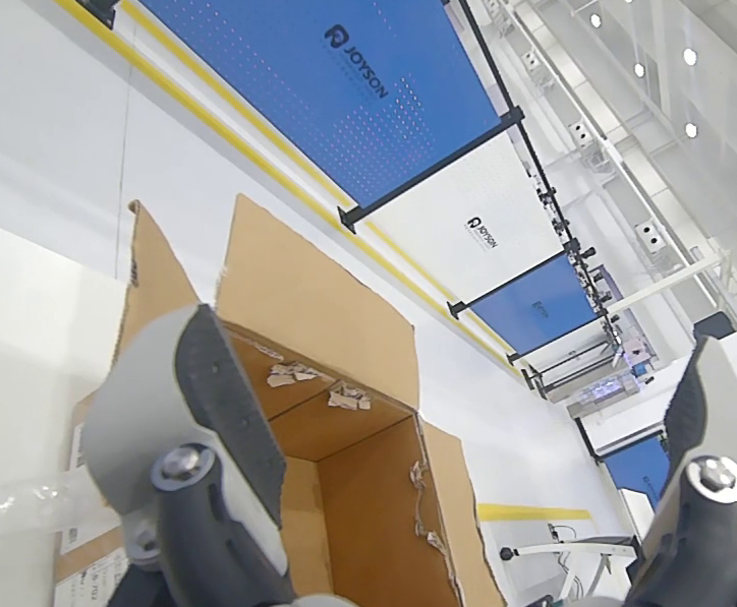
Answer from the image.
Depth-wise, which is further back, the spot at pixel (529, 238) or the spot at pixel (552, 437)?

the spot at pixel (552, 437)

Can you tell how far the spot at pixel (561, 580) is from the camera?

2.89 m

How big is the depth gap between the spot at pixel (247, 59) and the spot at pixel (417, 583)?

1.61 m

How much farther than the spot at pixel (8, 354) is the spot at pixel (302, 227) from the camera?

2.03 m

